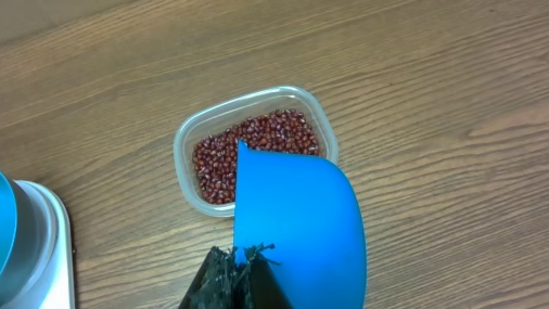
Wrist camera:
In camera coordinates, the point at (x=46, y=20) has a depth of 0.51 meters.
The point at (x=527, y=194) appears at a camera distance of 0.40 meters.
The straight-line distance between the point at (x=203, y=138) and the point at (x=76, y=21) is 0.33 meters.
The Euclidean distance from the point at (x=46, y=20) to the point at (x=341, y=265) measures 0.61 meters.
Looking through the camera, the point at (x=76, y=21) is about 0.52 meters away.
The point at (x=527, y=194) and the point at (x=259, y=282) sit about 0.43 meters from each other.
